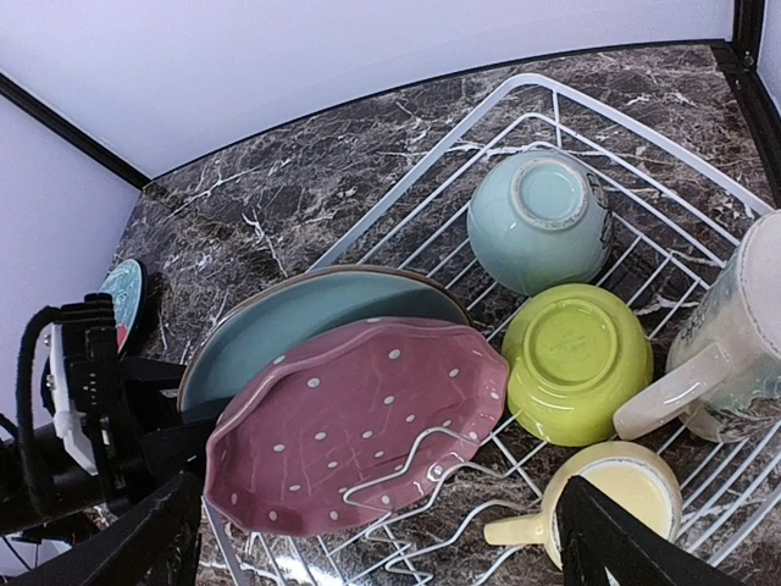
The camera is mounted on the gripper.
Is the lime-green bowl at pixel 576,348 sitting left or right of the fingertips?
right
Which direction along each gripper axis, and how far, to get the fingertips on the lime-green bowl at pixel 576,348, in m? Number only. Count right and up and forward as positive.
[+0.116, -0.041, +0.131]
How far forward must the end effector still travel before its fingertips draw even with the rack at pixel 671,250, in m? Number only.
0.209
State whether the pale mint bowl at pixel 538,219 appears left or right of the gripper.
right
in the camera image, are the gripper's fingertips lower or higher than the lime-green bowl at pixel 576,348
Lower.
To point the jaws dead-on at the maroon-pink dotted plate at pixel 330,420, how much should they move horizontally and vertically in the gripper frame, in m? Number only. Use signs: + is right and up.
[-0.026, -0.060]
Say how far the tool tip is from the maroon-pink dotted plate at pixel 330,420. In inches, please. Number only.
4.6
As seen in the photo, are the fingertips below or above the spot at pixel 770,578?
Above.
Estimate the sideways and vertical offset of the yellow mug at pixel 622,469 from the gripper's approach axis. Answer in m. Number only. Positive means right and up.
[+0.103, -0.043]
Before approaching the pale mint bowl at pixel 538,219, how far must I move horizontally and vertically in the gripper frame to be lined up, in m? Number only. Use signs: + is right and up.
[+0.101, +0.022]
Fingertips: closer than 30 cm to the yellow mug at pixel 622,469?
Yes.
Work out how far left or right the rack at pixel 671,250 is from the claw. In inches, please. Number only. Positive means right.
+9.3
